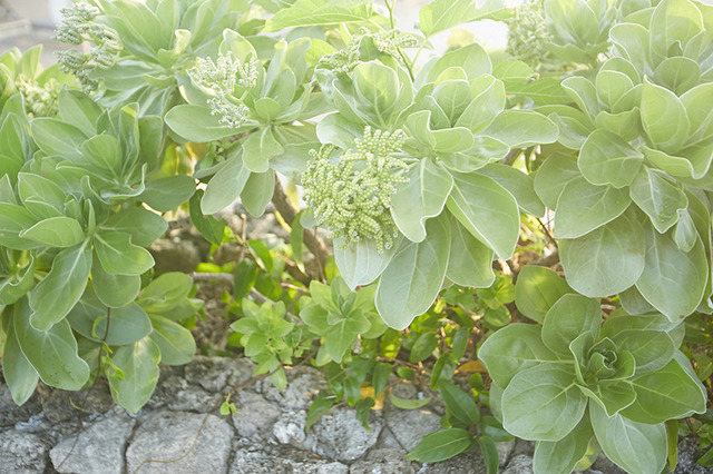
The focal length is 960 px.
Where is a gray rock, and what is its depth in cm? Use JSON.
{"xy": [345, 434], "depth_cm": 144.1}
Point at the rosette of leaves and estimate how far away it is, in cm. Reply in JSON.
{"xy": [436, 174], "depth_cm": 111.1}
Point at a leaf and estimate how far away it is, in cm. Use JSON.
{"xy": [413, 276], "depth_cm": 116.1}
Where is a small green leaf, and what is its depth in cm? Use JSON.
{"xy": [441, 445], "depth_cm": 135.2}
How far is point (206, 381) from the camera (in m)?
1.544
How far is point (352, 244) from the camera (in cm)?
115.1
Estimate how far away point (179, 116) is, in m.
1.237
